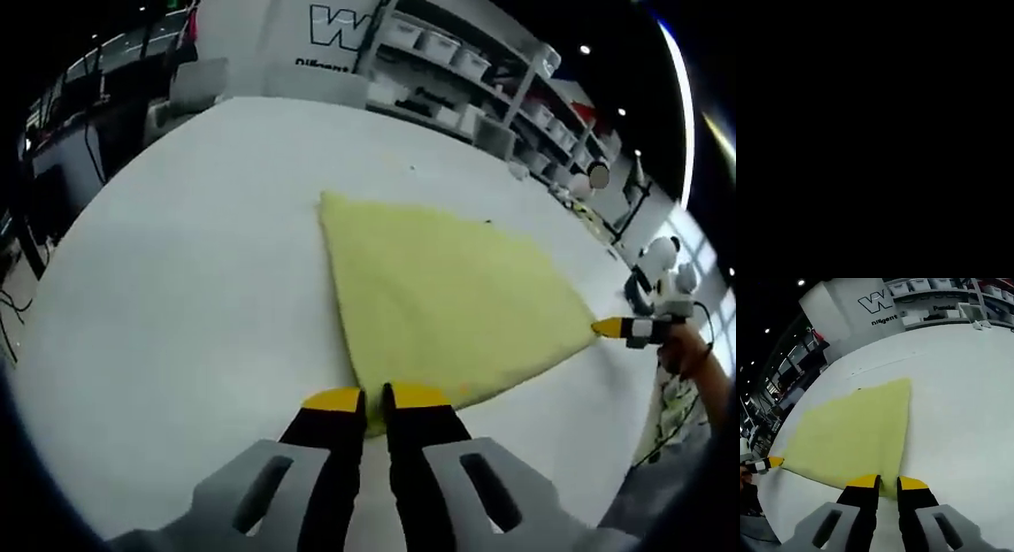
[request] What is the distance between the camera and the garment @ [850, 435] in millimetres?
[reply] approximately 186 millimeters
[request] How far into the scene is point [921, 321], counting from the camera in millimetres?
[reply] approximately 1324 millimeters
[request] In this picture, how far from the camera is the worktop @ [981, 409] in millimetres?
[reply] approximately 121 millimeters
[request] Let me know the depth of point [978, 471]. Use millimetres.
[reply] approximately 80 millimeters
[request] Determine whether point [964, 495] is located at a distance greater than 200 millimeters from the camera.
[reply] nope
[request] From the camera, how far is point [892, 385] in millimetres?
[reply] approximately 240 millimeters
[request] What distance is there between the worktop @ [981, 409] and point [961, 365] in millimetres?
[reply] approximately 138 millimeters
